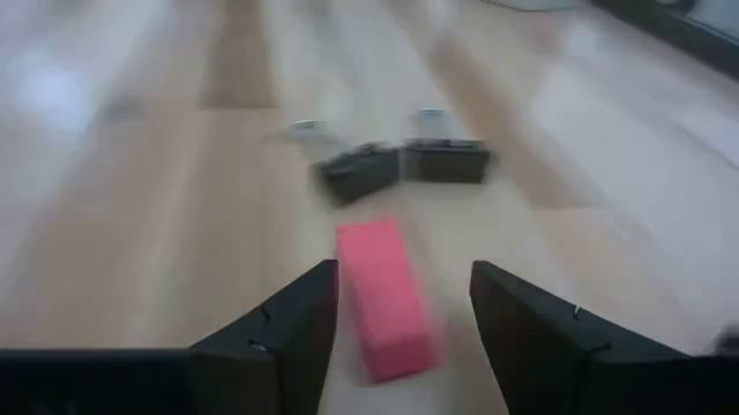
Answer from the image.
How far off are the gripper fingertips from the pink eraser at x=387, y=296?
0.9 cm

